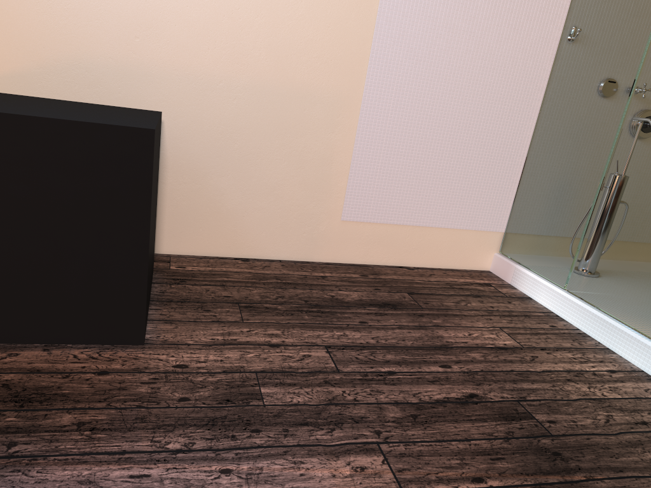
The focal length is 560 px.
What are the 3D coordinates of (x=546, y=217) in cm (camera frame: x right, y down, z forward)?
(123, -27, 313)

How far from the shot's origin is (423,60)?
3010mm

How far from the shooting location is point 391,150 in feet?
10.3

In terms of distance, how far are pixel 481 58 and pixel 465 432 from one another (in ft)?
7.06

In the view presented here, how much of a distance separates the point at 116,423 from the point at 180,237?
1.59m

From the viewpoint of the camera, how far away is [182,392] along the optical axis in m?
1.78

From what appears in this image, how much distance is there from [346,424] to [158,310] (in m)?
1.02

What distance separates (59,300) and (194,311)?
598 mm

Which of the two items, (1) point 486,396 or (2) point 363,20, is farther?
(2) point 363,20

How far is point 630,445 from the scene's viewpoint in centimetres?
184

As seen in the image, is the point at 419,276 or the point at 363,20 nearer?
the point at 363,20

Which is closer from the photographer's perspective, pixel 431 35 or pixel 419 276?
pixel 431 35

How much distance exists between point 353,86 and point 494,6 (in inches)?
34.4

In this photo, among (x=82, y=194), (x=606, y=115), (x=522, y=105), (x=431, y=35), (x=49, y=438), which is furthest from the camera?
(x=522, y=105)

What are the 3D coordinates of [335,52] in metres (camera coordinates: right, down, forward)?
(0.05, -1.10, 2.90)

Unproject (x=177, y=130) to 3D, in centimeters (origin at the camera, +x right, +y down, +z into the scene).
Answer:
(-75, -69, 284)

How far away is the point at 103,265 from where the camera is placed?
189cm

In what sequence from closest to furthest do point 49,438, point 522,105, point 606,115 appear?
point 49,438
point 606,115
point 522,105

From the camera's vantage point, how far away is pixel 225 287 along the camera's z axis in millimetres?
2694

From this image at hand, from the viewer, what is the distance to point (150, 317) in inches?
89.3

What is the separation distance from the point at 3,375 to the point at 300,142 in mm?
1833

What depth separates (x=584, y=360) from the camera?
2.43m

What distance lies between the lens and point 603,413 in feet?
6.61
